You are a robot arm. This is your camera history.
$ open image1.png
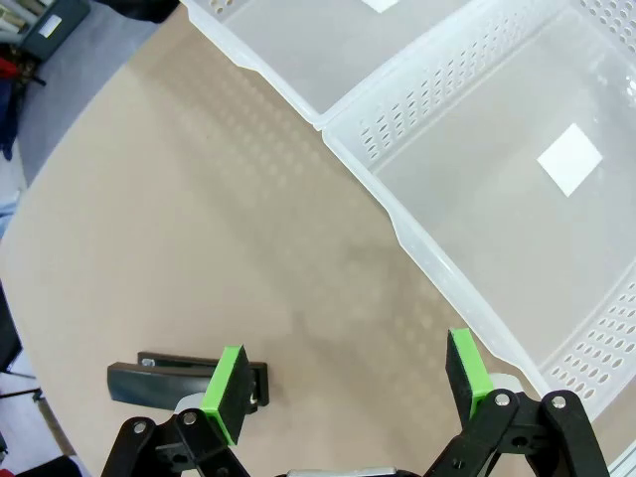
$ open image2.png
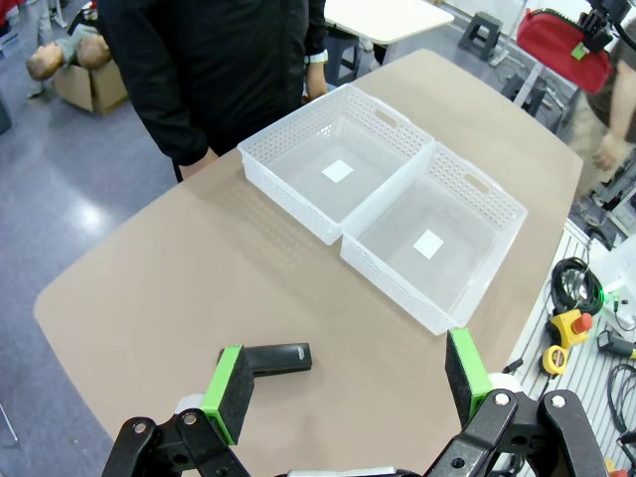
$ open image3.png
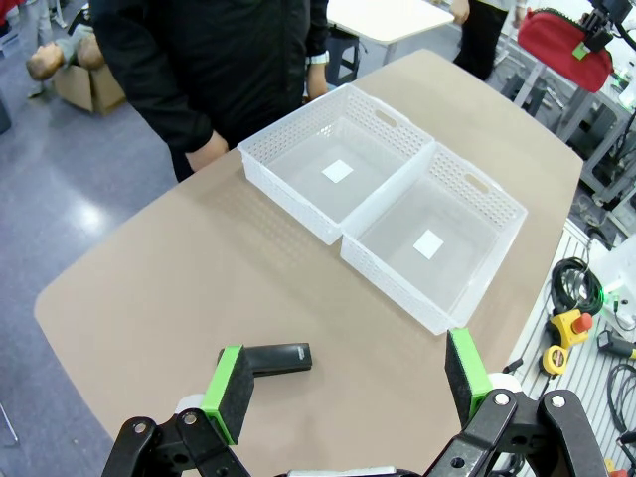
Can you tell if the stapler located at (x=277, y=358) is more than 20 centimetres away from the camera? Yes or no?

yes

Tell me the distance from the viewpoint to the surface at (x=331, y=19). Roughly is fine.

Around 100 centimetres.

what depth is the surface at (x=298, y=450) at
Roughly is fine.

40 centimetres.

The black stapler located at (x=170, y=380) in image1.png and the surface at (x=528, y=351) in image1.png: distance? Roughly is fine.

My estimate is 25 centimetres.

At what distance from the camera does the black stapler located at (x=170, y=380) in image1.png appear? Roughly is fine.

Somewhere near 22 centimetres.

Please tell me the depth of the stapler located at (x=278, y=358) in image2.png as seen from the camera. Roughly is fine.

Approximately 42 centimetres.

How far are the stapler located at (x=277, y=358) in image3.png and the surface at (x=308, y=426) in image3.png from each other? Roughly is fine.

Roughly 10 centimetres in a straight line.

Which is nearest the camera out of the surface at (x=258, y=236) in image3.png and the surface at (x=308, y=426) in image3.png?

Looks like the surface at (x=308, y=426) in image3.png.

